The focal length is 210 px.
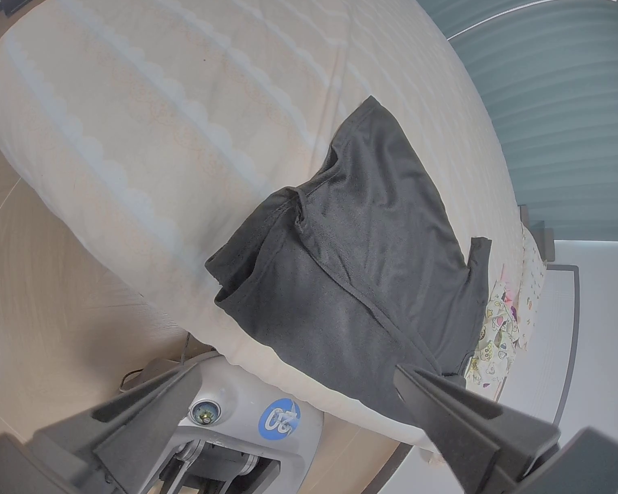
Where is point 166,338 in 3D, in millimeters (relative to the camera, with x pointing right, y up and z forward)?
(-374, -236, 449)

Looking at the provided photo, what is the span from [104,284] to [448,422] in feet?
2.110

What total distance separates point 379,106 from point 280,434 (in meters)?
0.593

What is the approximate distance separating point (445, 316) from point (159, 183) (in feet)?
1.414

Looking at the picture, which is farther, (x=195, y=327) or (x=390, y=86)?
(x=390, y=86)

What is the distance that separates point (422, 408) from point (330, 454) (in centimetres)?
109.8

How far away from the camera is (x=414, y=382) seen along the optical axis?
0.072 meters

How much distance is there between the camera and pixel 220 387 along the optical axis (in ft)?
0.993

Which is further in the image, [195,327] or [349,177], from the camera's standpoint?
[349,177]

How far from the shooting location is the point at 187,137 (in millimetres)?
134

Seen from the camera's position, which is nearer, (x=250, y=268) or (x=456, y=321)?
(x=250, y=268)

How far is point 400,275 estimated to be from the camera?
24.8 centimetres

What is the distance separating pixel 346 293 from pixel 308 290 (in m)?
0.040

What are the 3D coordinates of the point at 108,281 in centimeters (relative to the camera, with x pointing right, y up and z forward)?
(-49.3, -7.4, 38.4)

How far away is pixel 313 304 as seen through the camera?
0.576 ft

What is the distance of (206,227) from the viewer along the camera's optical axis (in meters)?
0.141

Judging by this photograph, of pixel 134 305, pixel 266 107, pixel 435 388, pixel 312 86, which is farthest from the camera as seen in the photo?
pixel 134 305

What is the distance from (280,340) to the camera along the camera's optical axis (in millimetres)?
163

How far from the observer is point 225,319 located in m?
0.150

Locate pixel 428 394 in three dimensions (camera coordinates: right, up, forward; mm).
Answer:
(46, -54, 63)

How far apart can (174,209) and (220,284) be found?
6.3 cm

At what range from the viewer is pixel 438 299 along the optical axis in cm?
30.8

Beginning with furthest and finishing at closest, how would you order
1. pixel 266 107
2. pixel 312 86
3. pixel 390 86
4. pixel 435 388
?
pixel 390 86 → pixel 312 86 → pixel 266 107 → pixel 435 388
